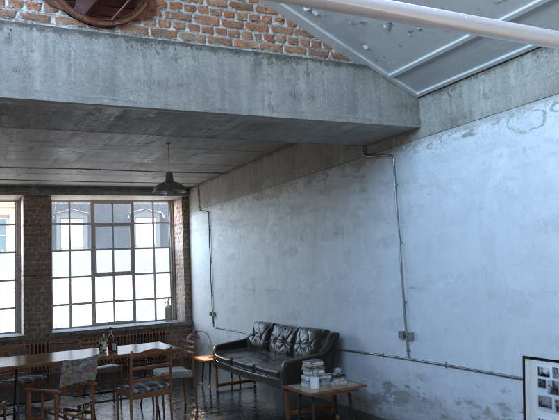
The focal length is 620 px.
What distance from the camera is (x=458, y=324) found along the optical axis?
6.53 metres

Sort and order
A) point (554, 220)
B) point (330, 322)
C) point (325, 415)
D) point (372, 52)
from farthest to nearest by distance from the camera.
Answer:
point (330, 322) > point (325, 415) > point (372, 52) > point (554, 220)

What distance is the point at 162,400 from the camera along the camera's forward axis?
8.52 m

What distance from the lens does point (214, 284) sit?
42.3 feet

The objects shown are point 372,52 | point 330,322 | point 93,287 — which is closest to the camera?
point 372,52

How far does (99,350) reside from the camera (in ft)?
28.1

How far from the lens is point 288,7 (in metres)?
6.34

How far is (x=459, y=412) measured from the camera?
654 centimetres

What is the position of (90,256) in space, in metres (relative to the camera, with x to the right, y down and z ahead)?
(-4.32, 1.06, 14.09)

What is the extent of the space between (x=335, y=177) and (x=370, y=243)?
1.23m

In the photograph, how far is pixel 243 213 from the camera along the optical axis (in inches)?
456

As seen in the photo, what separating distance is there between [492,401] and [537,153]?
2.46 m

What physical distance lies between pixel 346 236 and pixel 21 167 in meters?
6.01

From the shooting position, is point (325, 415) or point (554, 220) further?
point (325, 415)

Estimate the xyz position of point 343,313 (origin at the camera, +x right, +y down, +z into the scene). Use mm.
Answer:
(879, 1427, 8517)

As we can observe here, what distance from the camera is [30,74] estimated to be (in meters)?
5.18

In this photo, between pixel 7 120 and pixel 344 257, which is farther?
pixel 344 257

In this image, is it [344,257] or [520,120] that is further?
[344,257]

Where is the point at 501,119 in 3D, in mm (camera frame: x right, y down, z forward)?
(2156, -876, 5994)

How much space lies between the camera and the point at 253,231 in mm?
11178

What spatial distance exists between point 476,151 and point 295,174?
3879 mm

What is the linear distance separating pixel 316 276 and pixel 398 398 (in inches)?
91.5

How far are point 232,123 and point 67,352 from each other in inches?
175
